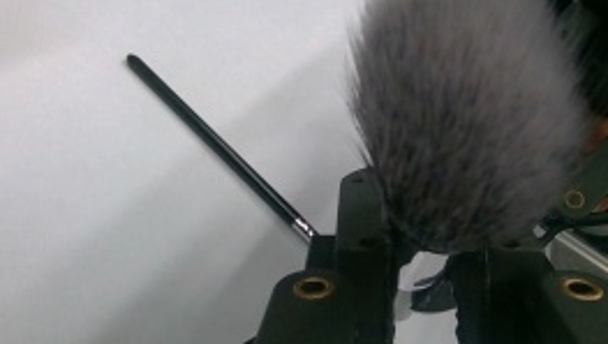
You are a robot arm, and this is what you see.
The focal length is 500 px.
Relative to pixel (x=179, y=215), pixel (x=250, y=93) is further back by 62 mm.
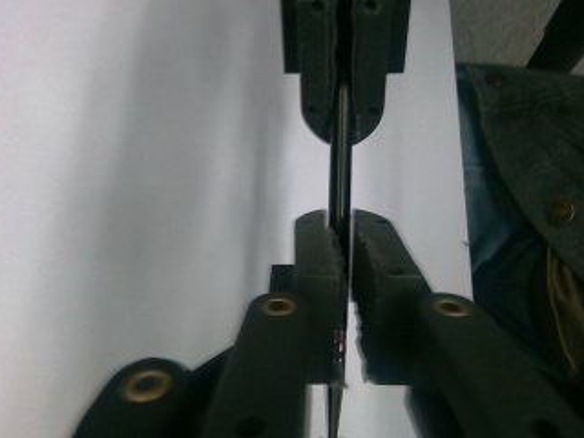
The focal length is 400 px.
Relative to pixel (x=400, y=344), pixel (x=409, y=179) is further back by 113 mm.
